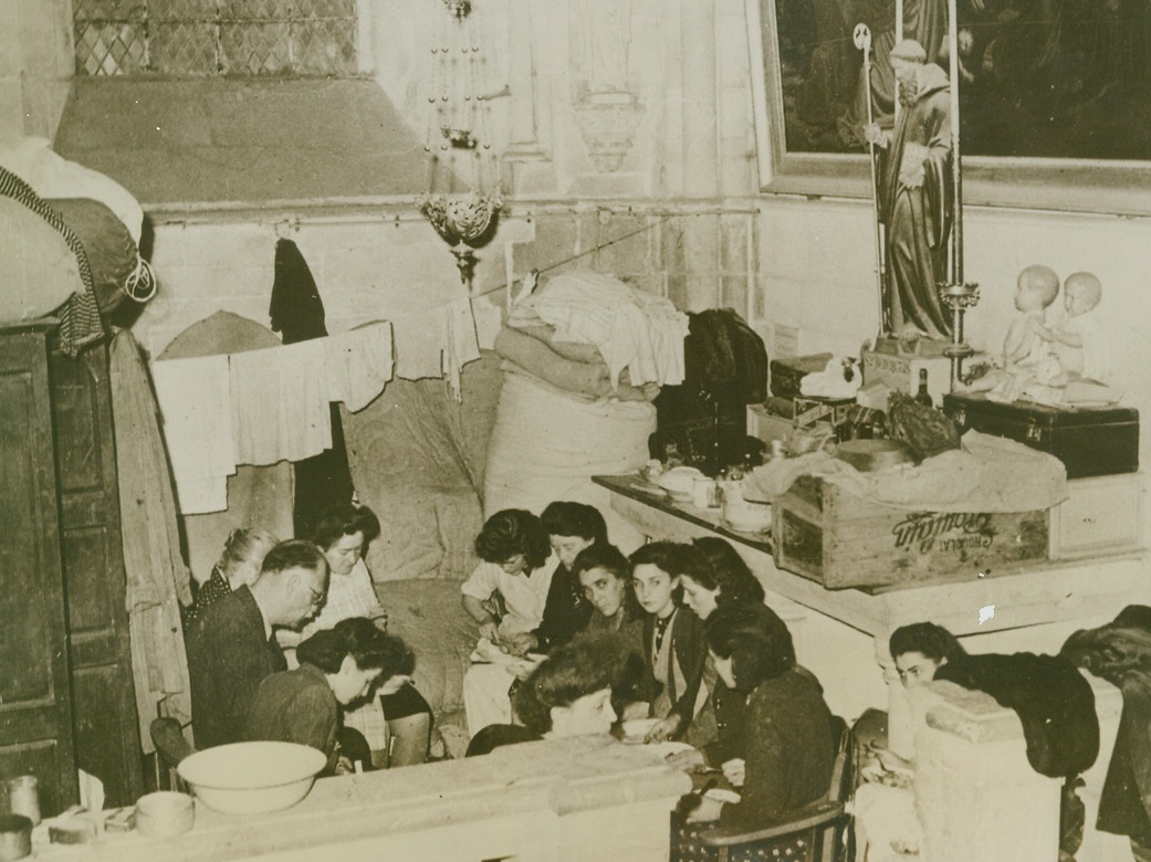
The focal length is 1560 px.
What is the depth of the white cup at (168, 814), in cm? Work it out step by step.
Edge pixels: (134, 814), (195, 814)
Actual size ≈ 14.0 cm
Size in pixels = 195 - 134 = 61 px
Depth = focal length · actual size / size in pixels = 1560 · 14.0 / 61 = 358.0 cm
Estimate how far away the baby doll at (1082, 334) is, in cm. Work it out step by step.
Edge pixels: (1073, 272), (1082, 379)
Actual size ≈ 35.0 cm
Size in pixels = √((1082 - 1073)² + (379 - 272)²) = 107 px
Depth = focal length · actual size / size in pixels = 1560 · 35.0 / 107 = 510.3 cm
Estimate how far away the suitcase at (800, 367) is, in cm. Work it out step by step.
Edge pixels: (769, 366), (832, 358)
Actual size ≈ 26.6 cm
Size in pixels = √((832 - 769)² + (366 - 358)²) = 64 px
Depth = focal length · actual size / size in pixels = 1560 · 26.6 / 64 = 648.4 cm
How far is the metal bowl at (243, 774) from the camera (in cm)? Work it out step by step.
Edge pixels: (176, 768), (324, 768)
Actual size ≈ 39.5 cm
Size in pixels = 324 - 176 = 148 px
Depth = focal length · actual size / size in pixels = 1560 · 39.5 / 148 = 416.4 cm
